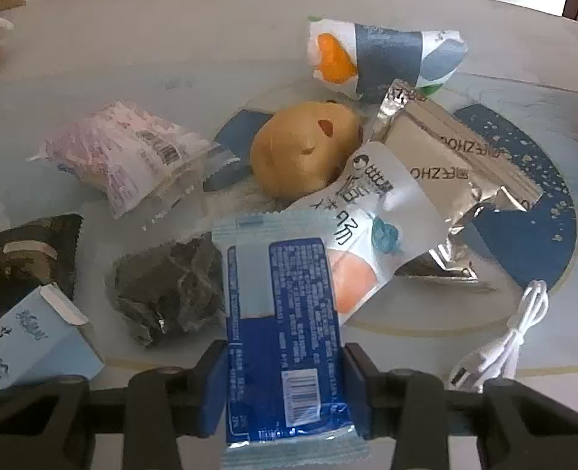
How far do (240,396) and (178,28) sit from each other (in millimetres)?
424

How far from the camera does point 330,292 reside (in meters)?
0.15

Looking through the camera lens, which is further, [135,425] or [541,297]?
[541,297]

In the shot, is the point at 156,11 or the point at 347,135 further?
the point at 156,11

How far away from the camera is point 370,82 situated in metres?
0.29

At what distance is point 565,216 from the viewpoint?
24.6 cm

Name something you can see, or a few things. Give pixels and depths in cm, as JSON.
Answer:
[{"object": "bench", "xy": [189, 31], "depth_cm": 43.5}]

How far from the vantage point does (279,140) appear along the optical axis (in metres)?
0.22

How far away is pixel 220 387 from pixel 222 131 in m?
0.22

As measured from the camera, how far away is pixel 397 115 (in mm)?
229

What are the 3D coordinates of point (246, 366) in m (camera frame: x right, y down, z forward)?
(-0.013, 0.041, 0.136)

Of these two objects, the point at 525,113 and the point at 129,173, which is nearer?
the point at 129,173

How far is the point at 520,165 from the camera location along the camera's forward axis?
0.28m

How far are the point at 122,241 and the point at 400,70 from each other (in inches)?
8.17

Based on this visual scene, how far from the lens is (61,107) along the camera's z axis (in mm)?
336

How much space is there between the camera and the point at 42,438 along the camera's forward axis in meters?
0.06

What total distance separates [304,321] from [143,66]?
32.9 cm

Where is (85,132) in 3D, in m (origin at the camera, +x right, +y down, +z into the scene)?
(-0.111, -0.057, 0.226)
